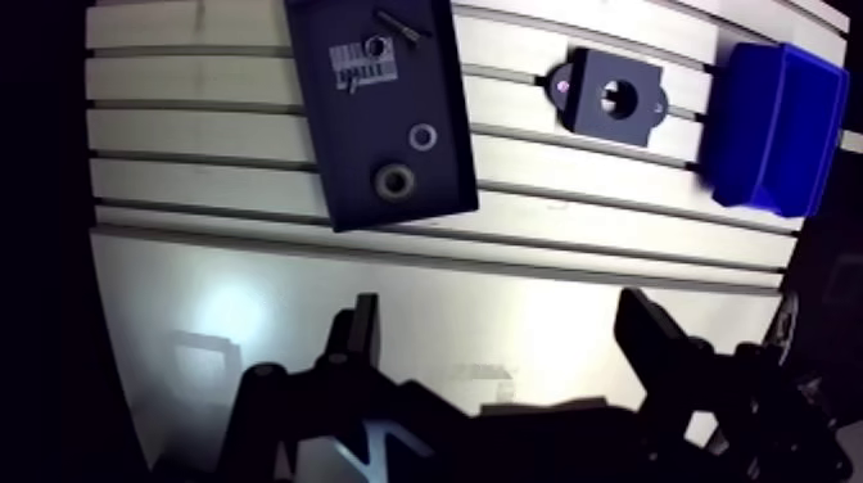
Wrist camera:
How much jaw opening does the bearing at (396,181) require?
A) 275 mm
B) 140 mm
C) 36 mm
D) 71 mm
C
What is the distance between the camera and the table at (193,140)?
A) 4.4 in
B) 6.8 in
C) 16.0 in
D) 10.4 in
C
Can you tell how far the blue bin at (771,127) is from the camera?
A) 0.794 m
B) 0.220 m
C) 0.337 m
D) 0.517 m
C
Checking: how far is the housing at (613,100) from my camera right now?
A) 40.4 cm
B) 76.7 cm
A
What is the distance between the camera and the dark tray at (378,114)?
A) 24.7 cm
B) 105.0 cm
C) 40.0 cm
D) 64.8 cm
C
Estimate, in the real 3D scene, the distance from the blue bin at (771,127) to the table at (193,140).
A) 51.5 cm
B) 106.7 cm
A
